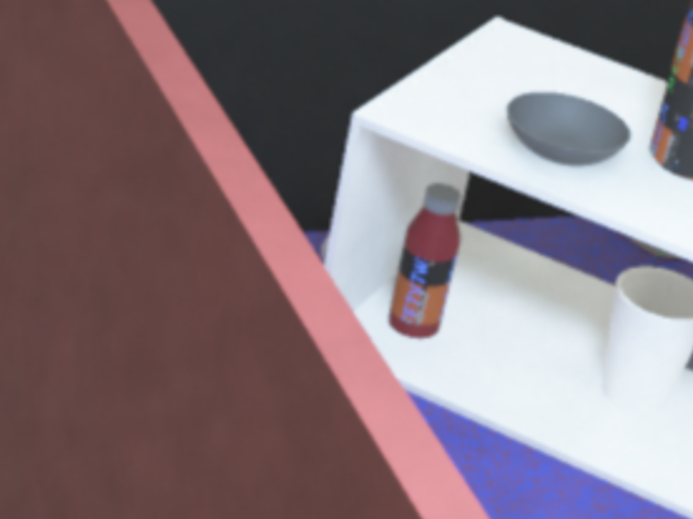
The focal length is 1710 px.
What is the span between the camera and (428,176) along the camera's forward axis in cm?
154.3

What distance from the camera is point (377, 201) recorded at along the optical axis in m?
1.452

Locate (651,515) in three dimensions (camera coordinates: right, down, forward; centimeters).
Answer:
(24.0, 20.2, 133.9)

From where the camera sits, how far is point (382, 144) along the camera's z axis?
140.9 cm

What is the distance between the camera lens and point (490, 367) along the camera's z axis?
146.6cm

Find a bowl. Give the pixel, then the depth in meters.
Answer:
(566,129), 1.375 meters

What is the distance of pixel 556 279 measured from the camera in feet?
5.278

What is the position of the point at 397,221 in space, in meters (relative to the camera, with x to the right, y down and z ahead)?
(0.046, -0.033, 1.518)

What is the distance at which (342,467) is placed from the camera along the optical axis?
0.556 metres

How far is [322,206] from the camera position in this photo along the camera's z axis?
81.06 inches

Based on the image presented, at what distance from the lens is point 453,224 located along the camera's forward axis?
4.720 ft

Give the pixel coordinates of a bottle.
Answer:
(425, 264)
